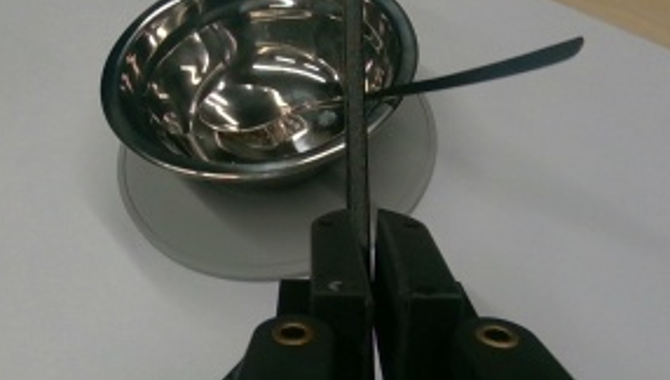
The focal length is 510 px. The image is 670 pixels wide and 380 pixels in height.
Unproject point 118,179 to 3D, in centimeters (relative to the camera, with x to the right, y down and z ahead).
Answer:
(-10.8, -0.5, 24.9)

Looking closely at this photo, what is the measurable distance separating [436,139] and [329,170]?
0.186 feet

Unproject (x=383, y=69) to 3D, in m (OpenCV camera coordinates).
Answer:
(0.021, -0.053, 0.230)

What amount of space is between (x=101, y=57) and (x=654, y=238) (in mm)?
310

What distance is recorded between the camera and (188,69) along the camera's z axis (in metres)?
0.258

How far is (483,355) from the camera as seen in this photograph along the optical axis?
0.066 m

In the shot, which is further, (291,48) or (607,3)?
(607,3)

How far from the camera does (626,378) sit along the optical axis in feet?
0.613

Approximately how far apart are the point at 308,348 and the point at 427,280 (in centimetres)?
2.1

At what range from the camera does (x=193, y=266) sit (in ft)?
0.717

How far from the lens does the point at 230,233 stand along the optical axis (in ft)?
0.741

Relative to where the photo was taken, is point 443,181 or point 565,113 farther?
point 565,113

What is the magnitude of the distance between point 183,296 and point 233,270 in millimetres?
24

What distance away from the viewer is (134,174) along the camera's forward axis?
0.816ft

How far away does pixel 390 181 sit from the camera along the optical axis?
239 mm

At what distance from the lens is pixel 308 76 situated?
0.890 feet

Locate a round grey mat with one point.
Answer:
(286, 233)

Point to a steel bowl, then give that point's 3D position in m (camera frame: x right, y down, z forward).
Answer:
[263,73], at (-0.038, -0.061, 0.272)

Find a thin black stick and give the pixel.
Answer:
[354, 62]

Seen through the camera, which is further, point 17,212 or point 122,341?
point 17,212
